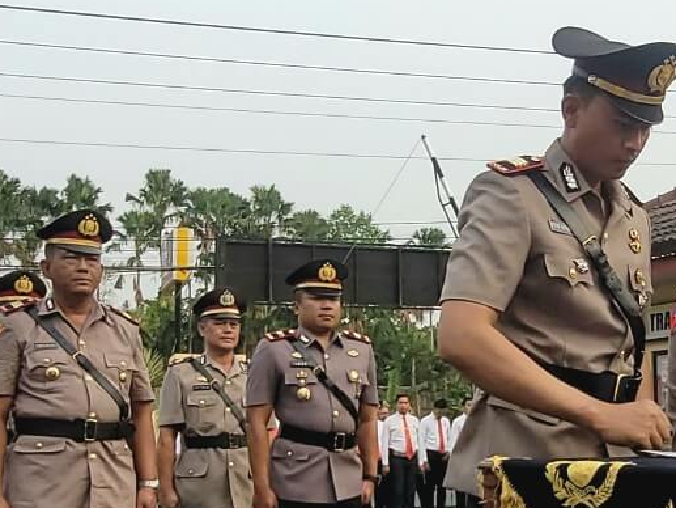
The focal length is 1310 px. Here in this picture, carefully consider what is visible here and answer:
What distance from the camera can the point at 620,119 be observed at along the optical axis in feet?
9.16

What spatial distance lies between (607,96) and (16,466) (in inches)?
131

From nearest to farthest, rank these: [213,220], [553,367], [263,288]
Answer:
1. [553,367]
2. [263,288]
3. [213,220]

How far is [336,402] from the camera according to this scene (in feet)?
20.7

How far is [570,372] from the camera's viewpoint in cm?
277

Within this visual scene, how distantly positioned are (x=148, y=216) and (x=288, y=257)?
2942 centimetres

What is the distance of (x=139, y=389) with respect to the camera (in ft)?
18.7

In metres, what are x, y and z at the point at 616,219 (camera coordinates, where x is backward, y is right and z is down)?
(-2.95, 0.63, -0.08)

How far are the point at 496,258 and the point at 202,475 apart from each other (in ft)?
15.5

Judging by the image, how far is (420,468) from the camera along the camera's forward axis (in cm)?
1909

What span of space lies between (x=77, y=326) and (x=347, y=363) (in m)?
1.45

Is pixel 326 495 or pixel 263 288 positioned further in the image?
pixel 263 288

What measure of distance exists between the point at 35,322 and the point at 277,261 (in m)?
12.9

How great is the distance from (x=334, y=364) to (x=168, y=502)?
143 cm

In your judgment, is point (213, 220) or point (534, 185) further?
point (213, 220)

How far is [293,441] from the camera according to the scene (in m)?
6.21

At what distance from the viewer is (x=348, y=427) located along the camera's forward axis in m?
6.28

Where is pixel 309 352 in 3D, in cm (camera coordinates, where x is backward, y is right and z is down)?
(-641, -13, 48)

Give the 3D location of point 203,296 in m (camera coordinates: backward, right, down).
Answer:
(-8.10, -0.79, 0.26)

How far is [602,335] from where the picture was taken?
2.82 metres

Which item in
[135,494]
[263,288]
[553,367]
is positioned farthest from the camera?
[263,288]

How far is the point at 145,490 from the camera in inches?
222

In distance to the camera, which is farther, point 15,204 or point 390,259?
point 15,204
